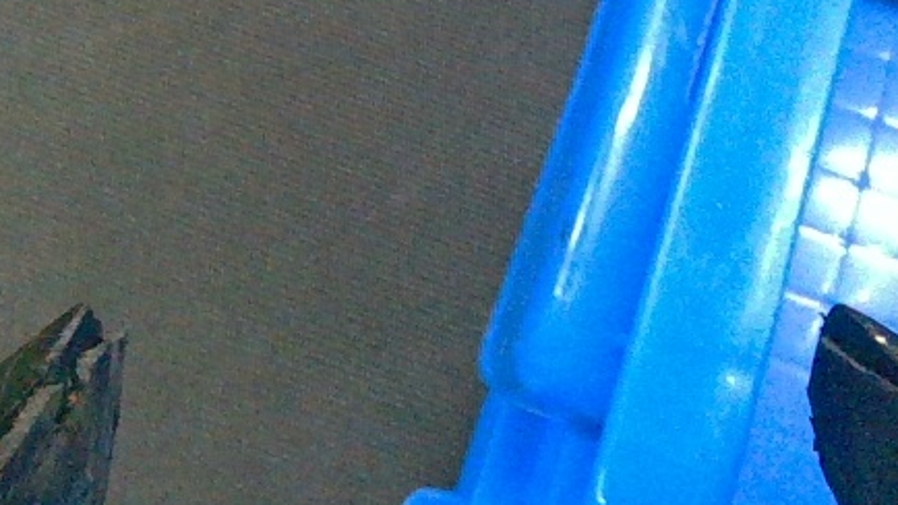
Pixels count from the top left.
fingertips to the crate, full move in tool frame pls 3.7 centimeters right, 2.6 centimeters up, 0.7 centimeters forward
